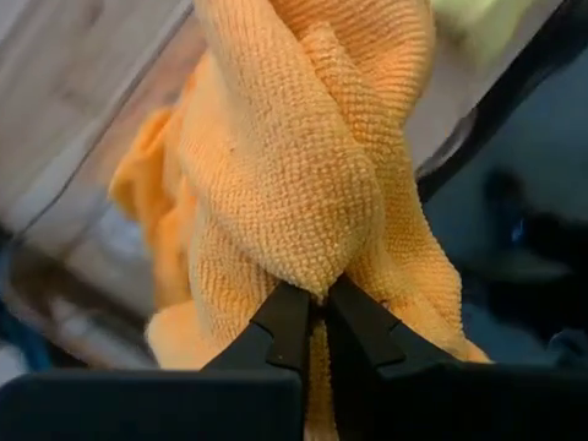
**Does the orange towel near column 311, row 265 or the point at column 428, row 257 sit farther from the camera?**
point at column 428, row 257

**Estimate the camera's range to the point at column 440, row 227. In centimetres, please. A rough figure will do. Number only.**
36

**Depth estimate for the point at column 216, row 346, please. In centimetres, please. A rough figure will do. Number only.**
11

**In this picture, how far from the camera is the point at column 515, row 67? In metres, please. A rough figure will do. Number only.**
0.34

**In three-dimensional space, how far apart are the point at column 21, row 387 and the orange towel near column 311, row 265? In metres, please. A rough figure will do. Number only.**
0.07

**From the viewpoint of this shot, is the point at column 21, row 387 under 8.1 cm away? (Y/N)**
Y

